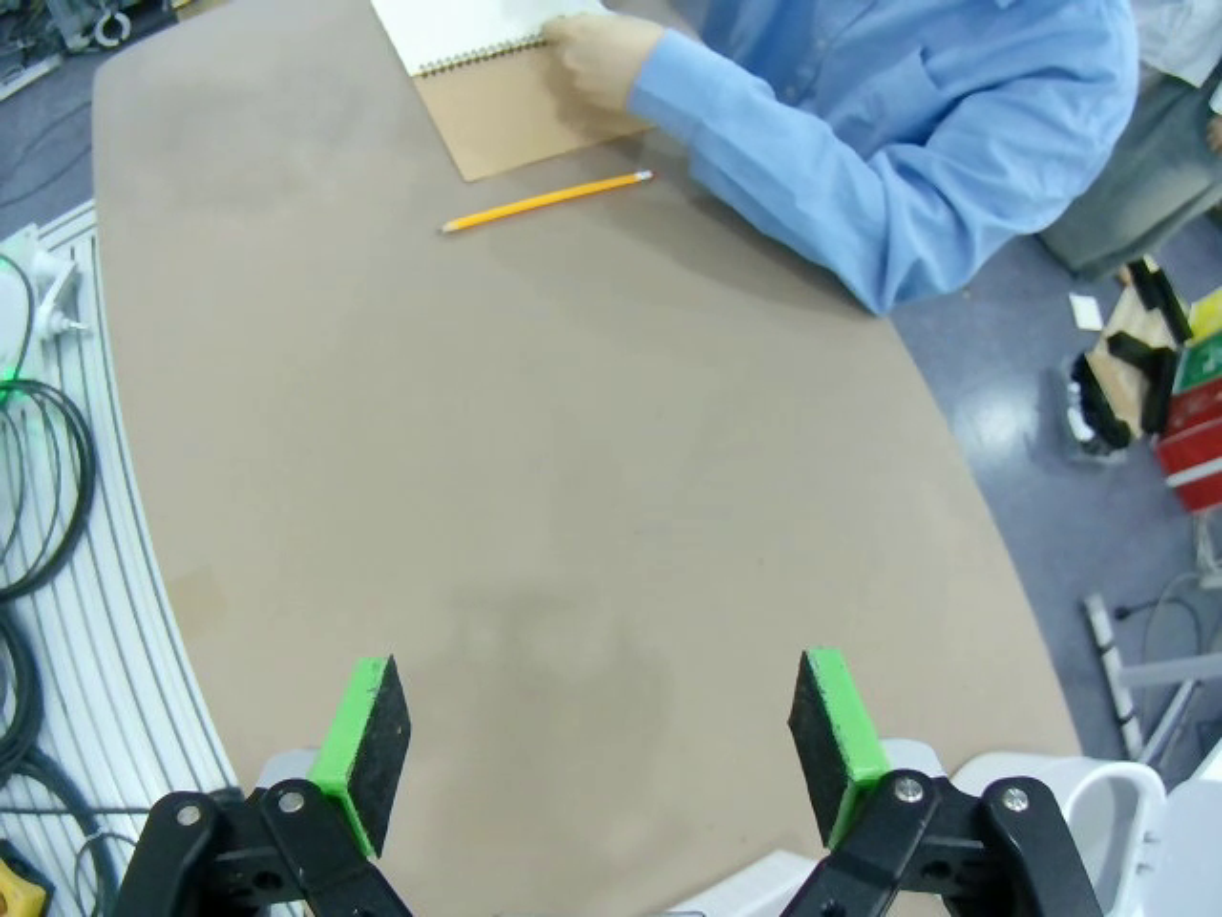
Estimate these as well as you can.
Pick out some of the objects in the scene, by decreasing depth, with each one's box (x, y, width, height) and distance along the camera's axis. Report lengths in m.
1. white card: [1069, 294, 35, 38], 1.760 m
2. red box: [1155, 378, 67, 134], 1.571 m
3. black cable: [0, 380, 97, 224], 0.536 m

